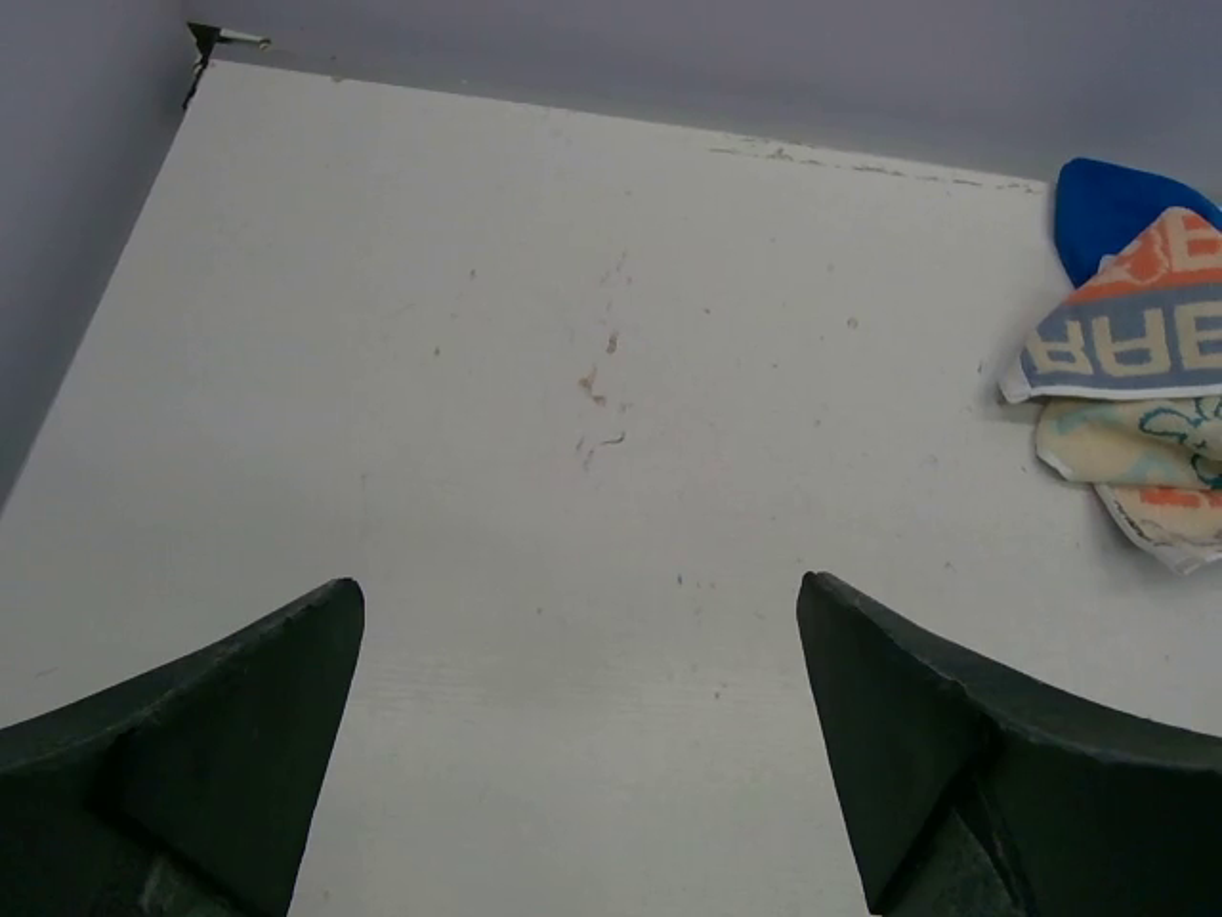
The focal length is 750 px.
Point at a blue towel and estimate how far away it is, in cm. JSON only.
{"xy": [1110, 201], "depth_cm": 54.4}
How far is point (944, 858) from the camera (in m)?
0.09
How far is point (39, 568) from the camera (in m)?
0.37
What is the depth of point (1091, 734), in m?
0.07
